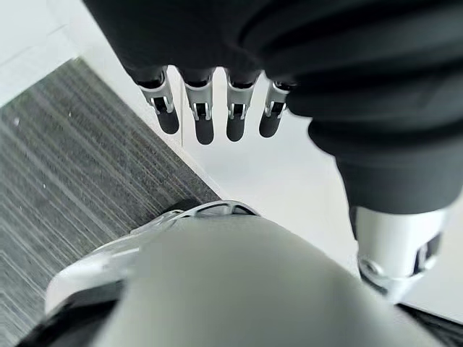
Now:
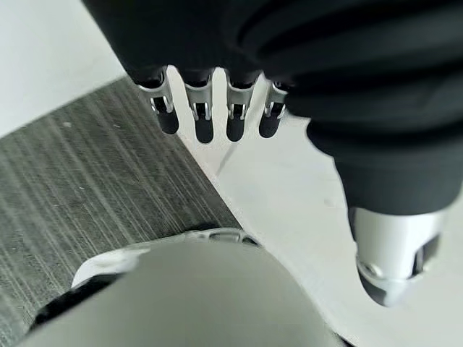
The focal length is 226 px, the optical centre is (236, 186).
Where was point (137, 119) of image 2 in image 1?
[91, 104]
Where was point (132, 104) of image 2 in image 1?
[82, 89]
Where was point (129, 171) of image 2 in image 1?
[92, 161]
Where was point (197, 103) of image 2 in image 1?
on the gripper
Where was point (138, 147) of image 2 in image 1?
[97, 133]
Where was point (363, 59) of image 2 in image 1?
on the gripper
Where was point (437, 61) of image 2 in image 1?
on the gripper
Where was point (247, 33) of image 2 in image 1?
on the gripper
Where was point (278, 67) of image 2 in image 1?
on the gripper
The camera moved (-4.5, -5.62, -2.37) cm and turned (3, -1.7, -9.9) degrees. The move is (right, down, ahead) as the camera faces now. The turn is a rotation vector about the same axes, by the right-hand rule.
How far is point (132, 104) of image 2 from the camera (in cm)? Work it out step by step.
Same point in image 1: (82, 89)
Lens distortion: small
Without the rotation = (82, 89) rotated by (-3, 1.7, 9.9) degrees = (112, 81)
Disparity in y = 81 - 104 = -23 px
Pixels from centre = 81 - 186 = -105 px
Depth = (focal length × move down - pixels from centre × move ahead) / disparity = (226 × (-5.62) - (-105) × (-2.37)) / (-23) = (-1270.12 - 248.85) / (-23) = -1518.97 / (-23) = 66.0 cm
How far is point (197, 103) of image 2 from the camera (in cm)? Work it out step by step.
Same point in image 1: it moves with the camera, so can't triangulate
Depth ≈ 15.4 cm
